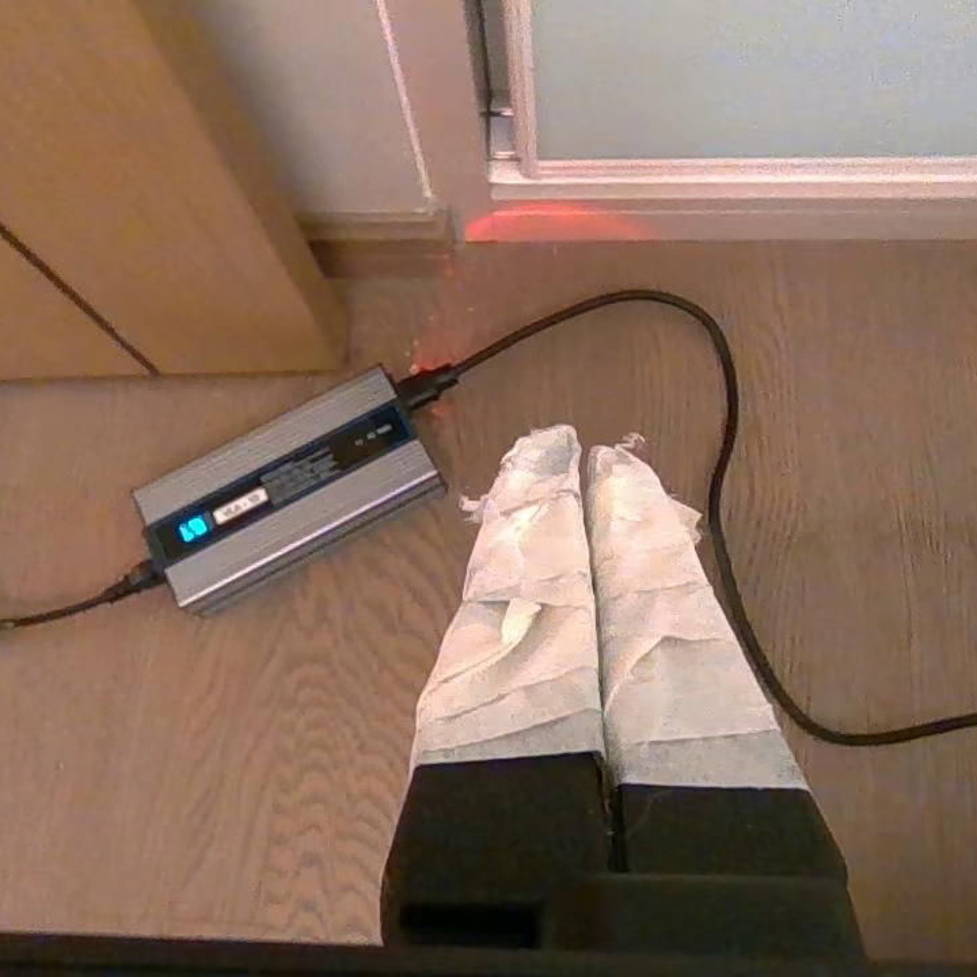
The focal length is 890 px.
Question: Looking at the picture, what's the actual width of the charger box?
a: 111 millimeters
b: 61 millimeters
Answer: a

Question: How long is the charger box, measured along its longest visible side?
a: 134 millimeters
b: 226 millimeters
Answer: b

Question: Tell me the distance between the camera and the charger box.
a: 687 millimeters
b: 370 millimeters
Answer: a

